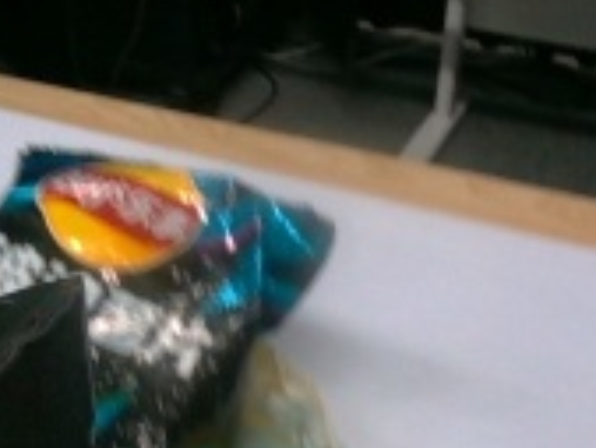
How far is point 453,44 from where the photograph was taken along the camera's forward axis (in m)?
1.745

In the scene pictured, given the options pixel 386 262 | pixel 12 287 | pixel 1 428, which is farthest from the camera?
pixel 386 262

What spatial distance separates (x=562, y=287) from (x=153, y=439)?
260 millimetres

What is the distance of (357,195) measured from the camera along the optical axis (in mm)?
497

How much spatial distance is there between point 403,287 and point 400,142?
4.557ft

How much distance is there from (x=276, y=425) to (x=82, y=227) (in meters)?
0.104

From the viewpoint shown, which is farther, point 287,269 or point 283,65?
point 283,65

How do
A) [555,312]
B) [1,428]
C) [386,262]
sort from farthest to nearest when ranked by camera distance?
[386,262] → [555,312] → [1,428]

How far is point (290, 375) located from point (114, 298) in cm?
8.1

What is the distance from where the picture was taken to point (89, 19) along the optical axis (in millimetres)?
1687

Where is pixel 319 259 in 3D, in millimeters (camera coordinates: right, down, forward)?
(8, 14, 294)

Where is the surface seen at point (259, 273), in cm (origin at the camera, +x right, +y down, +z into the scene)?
(-1.4, 1.9, 29.1)

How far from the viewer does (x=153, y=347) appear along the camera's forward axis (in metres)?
0.270

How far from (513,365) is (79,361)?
31.8 cm

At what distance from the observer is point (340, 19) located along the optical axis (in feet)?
6.758

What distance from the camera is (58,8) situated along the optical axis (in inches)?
64.46

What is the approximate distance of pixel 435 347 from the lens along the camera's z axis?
38.2 centimetres

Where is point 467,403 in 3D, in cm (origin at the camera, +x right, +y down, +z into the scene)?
(8.0, 8.5, 35.2)

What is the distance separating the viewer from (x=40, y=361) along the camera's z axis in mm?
80

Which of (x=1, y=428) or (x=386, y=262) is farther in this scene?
(x=386, y=262)

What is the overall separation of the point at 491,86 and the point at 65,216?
187.0 cm

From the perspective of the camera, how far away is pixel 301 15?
221.9cm

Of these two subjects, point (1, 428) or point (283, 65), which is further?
point (283, 65)
